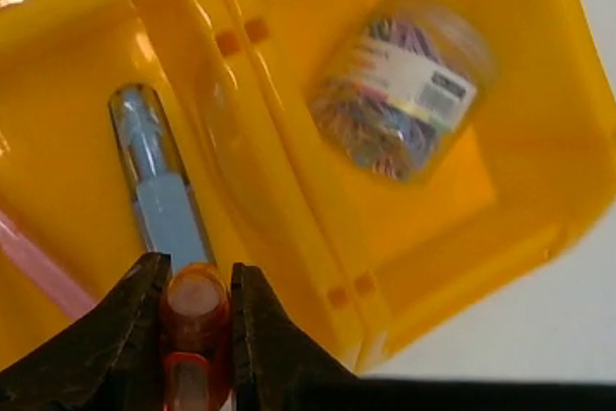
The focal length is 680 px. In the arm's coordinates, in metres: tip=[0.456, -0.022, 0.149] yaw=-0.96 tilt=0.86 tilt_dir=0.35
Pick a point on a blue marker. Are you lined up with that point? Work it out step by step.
Blue marker: pixel (168, 218)
Going straight down, the gripper lands at: (120, 222)
Offset right in the picture ≈ 0.016 m
Offset up in the picture ≈ 0.002 m
Picture right, in the arm's axes = (cos(yaw), sin(yaw)) = (cos(-0.96), sin(-0.96)) = (0.574, -0.819)
Picture up, in the arm's axes = (-sin(yaw), cos(yaw)) = (0.819, 0.574)
Move = offset right × picture right + offset up × picture up = 0.016 × (0.574, -0.819) + 0.002 × (0.819, 0.574) = (0.011, -0.012) m
Target = tip + move = (0.456, -0.022) + (0.011, -0.012) = (0.467, -0.034) m
Length of the move = √(0.011² + (-0.012)²) = 0.016 m
Lined up (within 0.02 m)? 0.016 < 0.02, so yes
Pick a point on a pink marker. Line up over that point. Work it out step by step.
Pink marker: pixel (38, 266)
Going straight down, the gripper lands at: (120, 222)
Offset right in the picture ≈ -0.033 m
Offset up in the picture ≈ -0.014 m
Picture right, in the arm's axes = (cos(yaw), sin(yaw)) = (cos(-0.96), sin(-0.96)) = (0.574, -0.819)
Picture up, in the arm's axes = (-sin(yaw), cos(yaw)) = (0.819, 0.574)
Move = offset right × picture right + offset up × picture up = -0.033 × (0.574, -0.819) + (-0.014) × (0.819, 0.574) = (-0.030, 0.019) m
Target = tip + move = (0.456, -0.022) + (-0.030, 0.019) = (0.426, -0.003) m
Length of the move = √((-0.030)² + 0.019²) = 0.036 m
Lined up to begin with (within 0.02 m)? 0.036 ≥ 0.02, so no
